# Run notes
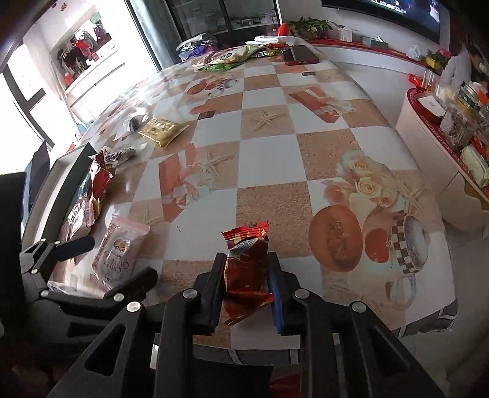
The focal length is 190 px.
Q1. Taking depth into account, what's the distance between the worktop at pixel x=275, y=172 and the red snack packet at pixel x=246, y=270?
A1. 3.9 inches.

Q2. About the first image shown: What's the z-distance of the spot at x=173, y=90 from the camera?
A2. 13.5 inches.

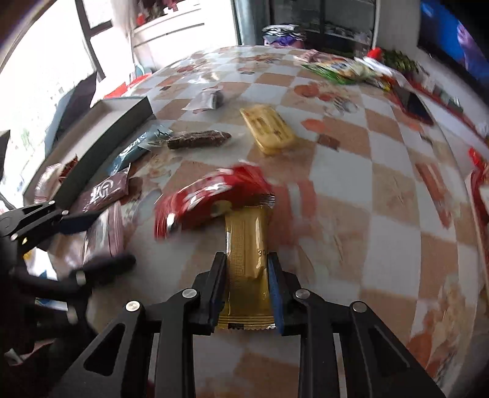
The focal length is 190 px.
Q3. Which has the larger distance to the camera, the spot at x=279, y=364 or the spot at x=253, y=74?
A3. The spot at x=253, y=74.

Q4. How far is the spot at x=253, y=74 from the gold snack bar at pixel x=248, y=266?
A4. 13.7 inches.

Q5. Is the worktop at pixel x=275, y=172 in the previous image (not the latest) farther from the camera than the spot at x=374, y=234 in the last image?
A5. Yes.

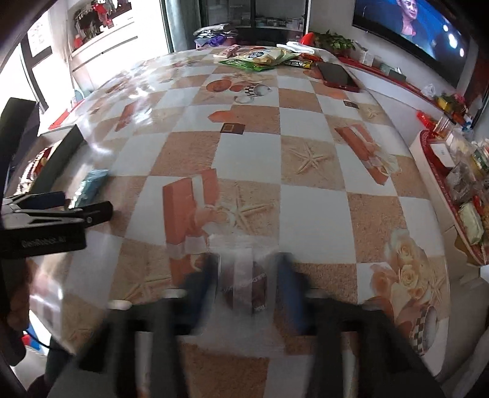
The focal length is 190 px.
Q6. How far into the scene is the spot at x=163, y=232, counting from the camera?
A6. 5.3 inches.

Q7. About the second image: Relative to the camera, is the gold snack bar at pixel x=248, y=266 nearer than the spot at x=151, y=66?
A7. Yes.

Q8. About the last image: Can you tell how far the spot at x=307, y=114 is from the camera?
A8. 8.2 inches.

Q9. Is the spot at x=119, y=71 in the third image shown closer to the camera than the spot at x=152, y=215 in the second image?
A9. No.

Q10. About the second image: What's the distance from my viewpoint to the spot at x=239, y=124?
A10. 8.1 inches.

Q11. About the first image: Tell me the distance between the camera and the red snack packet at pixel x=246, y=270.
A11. 3.8 inches.

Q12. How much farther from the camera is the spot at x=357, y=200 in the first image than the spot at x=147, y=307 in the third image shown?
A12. 2.6 inches.

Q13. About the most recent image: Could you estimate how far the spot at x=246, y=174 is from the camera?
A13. 6.3 inches.

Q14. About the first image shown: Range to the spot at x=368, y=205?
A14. 5.0 inches.

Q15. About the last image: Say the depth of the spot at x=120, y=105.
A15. 10.2 inches.

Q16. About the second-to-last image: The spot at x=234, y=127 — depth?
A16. 8.1 inches.

